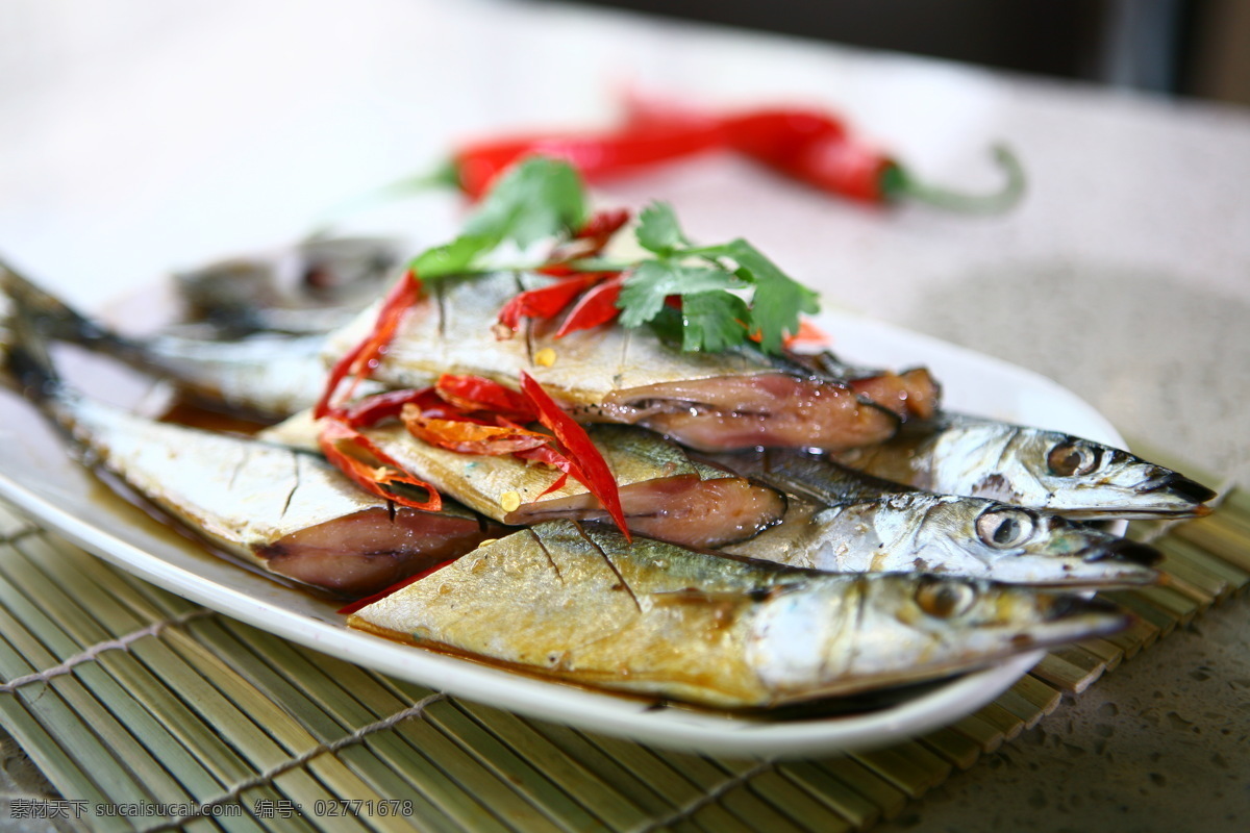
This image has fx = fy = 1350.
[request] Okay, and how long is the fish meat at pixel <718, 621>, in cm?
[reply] 13.5 centimeters end to end.
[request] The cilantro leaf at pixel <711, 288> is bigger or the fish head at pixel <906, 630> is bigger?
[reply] bigger is the fish head
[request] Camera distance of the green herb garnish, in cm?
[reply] The depth is 29.0 centimeters.
